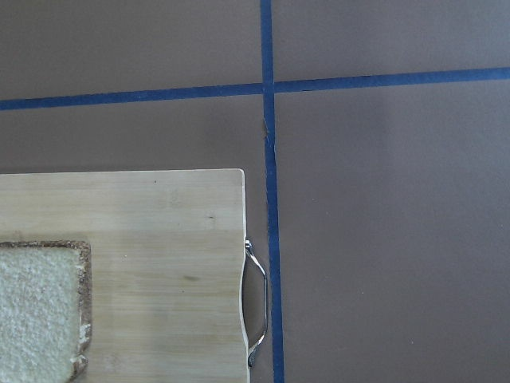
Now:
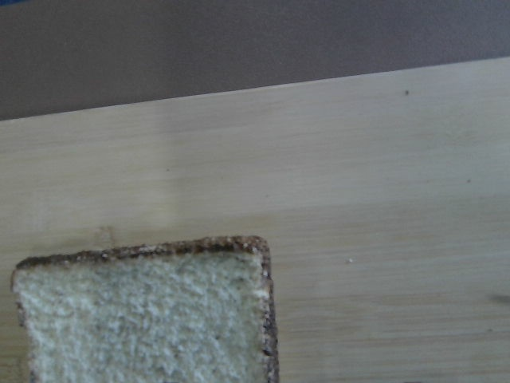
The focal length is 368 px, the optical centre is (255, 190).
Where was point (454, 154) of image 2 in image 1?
[174, 211]
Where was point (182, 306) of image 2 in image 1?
[45, 270]
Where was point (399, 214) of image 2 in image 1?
[148, 236]
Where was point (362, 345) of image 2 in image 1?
[128, 294]
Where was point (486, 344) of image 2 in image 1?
[181, 297]
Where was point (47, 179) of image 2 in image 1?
out of view
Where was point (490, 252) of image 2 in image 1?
[185, 256]
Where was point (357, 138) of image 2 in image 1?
[133, 200]
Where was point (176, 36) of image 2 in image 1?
[59, 139]
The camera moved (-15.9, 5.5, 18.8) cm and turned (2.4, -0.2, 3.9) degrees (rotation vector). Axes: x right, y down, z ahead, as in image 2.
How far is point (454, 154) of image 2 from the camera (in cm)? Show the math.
Same point in image 1: (174, 211)
Lens distortion: small
With the camera's turn undone = (174, 211) rotated by (-2.4, 0.2, -3.9) degrees = (177, 232)
Disparity in x = 177 - 454 = -277 px
Pixels from centre = 177 - 255 = -78 px
Depth = (focal length × move right - pixels from centre × move ahead) / disparity = (368 × (-15.9) - (-78) × 18.8) / (-277) = (-5851.2 - (-1466.4)) / (-277) = -4384.8 / (-277) = 15.8 cm
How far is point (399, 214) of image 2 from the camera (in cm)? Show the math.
Same point in image 1: (148, 236)
Lens distortion: small
With the camera's turn undone = (148, 236) rotated by (-2.4, 0.2, -3.9) degrees = (153, 259)
Disparity in x = 153 - 399 = -246 px
Pixels from centre = 153 - 255 = -102 px
Depth = (focal length × move right - pixels from centre × move ahead) / disparity = (368 × (-15.9) - (-102) × 18.8) / (-246) = (-5851.2 - (-1917.6)) / (-246) = -3933.6 / (-246) = 16.0 cm
